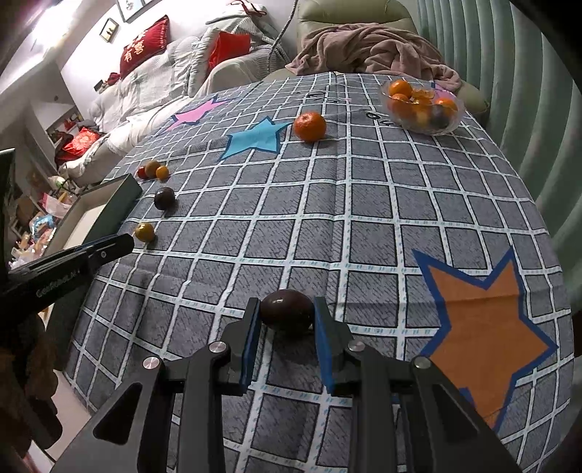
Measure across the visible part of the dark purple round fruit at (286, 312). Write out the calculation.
True size ~ 2.1 cm
Endpoints: (281, 330), (293, 290)
Apparent size = sqrt((293 - 281)**2 + (330 - 290)**2) = 42 px
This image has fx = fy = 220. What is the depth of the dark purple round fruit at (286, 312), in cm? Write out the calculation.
Depth = focal length * true size / apparent size = 220 * 2.1 / 42 = 11.0 cm
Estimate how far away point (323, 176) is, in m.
0.20
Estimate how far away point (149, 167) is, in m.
0.28
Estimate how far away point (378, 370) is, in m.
0.06
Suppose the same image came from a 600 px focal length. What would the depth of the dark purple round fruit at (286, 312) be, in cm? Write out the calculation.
Depth = focal length * true size / apparent size = 600 * 2.1 / 42 = 30.0 cm
